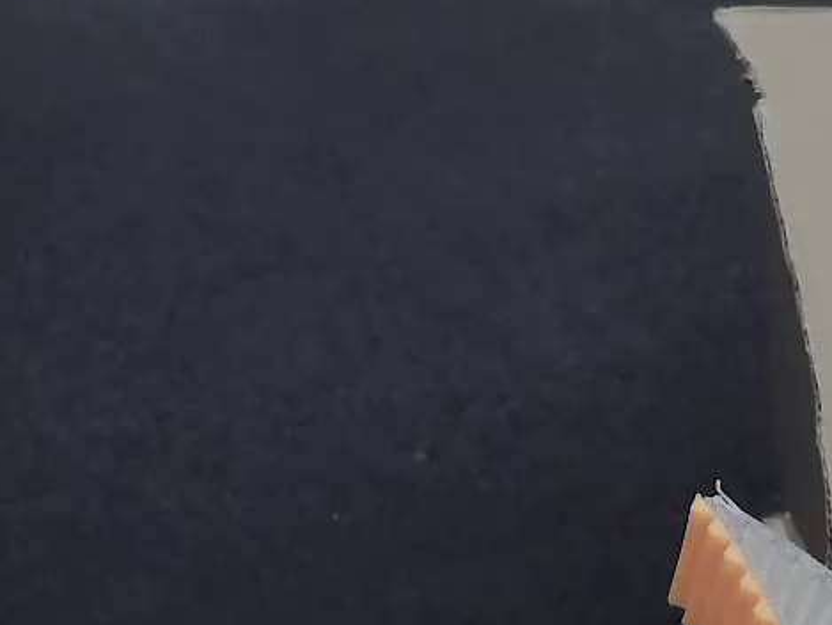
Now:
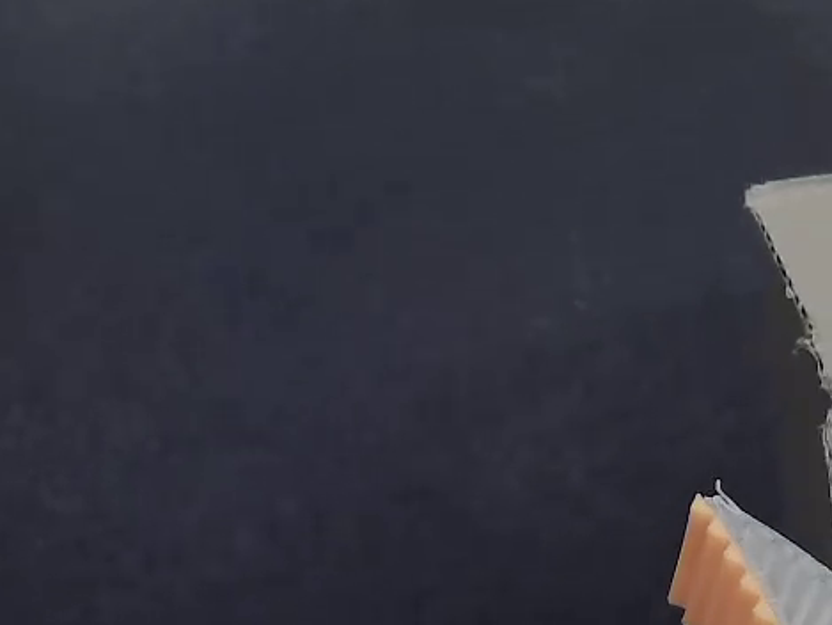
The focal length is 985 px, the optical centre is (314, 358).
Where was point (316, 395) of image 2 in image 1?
[369, 235]
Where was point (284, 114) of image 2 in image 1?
[342, 12]
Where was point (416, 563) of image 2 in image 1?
[455, 374]
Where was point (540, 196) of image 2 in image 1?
[567, 83]
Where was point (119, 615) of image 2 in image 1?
[189, 417]
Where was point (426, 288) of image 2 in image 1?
[466, 153]
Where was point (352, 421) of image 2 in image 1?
[400, 257]
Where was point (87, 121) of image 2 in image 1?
[164, 16]
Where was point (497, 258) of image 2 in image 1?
[529, 131]
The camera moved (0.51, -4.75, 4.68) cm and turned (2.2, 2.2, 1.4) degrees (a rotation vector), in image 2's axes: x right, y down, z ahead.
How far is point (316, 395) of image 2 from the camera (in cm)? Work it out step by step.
Same point in image 1: (369, 235)
Lens distortion: small
Corrected for the turn = (369, 235) rotated by (-2.2, -2.2, -1.4) degrees = (328, 273)
Disparity in y = 273 - 395 = -122 px
Pixels from centre = 273 - 358 = -85 px
Depth = (focal length * move down - pixels from centre * move ahead) / disparity = (985 * (-4.75) - (-85) * 4.68) / (-122) = (-4678.75 - (-397.8)) / (-122) = -4280.95 / (-122) = 35.1 cm
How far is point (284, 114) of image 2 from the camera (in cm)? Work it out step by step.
Same point in image 1: (342, 12)
Lens distortion: too large to triangulate
Estimated depth ≈ 43.3 cm
